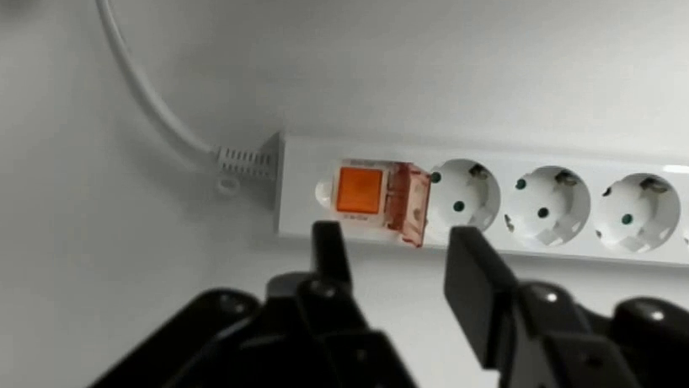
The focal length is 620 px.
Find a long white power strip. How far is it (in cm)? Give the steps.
Location: (554, 204)
Opposite edges: (547, 255), (555, 156)
Size in the image = sqrt((555 - 547)^2 + (255 - 156)^2) = 99 px
Physical size: about 4.7 cm
Distance = focal length * physical size / size in the image = 620 * 4.7 / 99 = 29.4 cm
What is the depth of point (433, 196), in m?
0.291
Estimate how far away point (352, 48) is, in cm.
30.8
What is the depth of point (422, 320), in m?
0.341
